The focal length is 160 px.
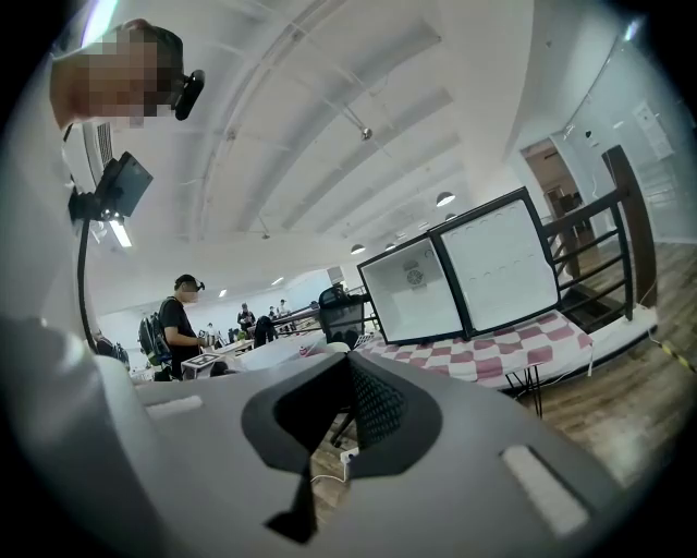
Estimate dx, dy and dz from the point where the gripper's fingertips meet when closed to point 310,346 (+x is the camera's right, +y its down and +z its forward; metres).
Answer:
(-0.341, 0.611, 1.344)

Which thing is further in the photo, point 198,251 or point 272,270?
point 272,270

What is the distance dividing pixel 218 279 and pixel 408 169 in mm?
6047

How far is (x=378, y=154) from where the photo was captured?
3.18 metres

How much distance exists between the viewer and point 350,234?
6.32 meters

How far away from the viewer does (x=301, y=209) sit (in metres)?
4.33

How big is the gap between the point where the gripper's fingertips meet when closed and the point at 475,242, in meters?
0.67

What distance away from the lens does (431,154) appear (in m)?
3.37

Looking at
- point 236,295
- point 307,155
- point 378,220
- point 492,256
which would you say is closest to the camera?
point 492,256

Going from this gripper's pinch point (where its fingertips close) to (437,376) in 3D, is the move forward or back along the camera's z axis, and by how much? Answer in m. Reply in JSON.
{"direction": "back", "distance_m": 0.040}

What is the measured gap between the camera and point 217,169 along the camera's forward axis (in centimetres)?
192.4

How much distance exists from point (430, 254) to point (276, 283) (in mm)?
5317

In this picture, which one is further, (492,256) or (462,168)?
(462,168)

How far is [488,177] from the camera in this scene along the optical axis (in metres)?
3.58

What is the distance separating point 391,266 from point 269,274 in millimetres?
4592

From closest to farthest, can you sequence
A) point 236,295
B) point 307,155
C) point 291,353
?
point 291,353 < point 307,155 < point 236,295

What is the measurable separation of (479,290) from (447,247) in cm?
21.0

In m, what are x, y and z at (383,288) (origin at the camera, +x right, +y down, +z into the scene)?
(0.215, 0.079, 0.973)

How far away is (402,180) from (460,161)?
1782 millimetres

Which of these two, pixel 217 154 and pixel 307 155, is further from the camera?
pixel 307 155

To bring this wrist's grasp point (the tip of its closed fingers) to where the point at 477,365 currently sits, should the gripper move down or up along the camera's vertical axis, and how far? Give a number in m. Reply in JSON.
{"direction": "down", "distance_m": 0.246}

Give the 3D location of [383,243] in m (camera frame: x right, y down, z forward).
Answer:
(1.301, -1.148, 5.857)

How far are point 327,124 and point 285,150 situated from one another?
35.08 inches

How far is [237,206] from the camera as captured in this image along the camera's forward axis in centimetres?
318.3

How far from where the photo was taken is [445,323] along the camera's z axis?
72.0 centimetres

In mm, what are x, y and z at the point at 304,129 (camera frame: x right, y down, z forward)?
(-749, -2501, 2226)

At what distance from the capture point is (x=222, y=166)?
6.374ft
